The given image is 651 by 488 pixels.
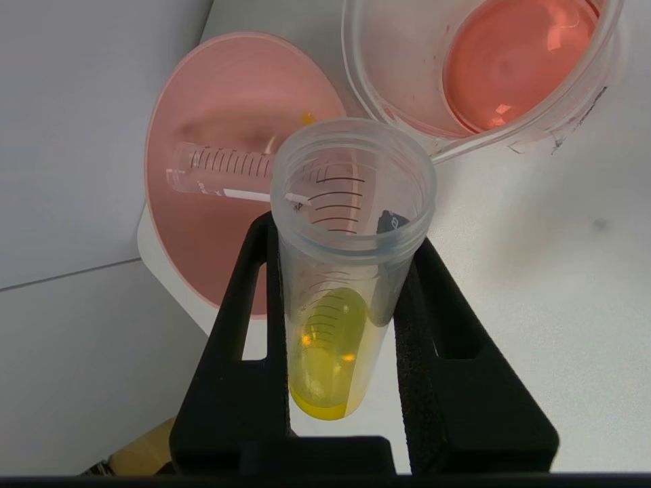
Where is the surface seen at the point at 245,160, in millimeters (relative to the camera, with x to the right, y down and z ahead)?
(-47, -49, 253)

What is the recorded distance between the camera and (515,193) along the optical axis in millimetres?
230

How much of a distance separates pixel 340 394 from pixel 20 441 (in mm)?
490

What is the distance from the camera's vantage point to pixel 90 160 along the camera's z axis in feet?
1.03

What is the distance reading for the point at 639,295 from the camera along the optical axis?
21.1cm

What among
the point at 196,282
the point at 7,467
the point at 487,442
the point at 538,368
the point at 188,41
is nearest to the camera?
the point at 487,442

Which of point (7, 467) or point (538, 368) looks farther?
point (7, 467)

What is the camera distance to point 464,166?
242 millimetres

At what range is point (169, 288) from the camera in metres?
0.39

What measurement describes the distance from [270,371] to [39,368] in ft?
1.44

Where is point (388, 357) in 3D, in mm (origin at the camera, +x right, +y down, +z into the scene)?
(41, 74, 290)

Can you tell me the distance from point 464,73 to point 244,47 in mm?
114

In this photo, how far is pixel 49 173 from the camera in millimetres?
295

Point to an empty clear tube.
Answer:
(217,172)

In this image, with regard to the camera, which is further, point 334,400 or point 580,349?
point 580,349

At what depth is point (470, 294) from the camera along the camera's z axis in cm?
25.2

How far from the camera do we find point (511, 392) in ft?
0.24

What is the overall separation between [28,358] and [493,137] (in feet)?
1.44
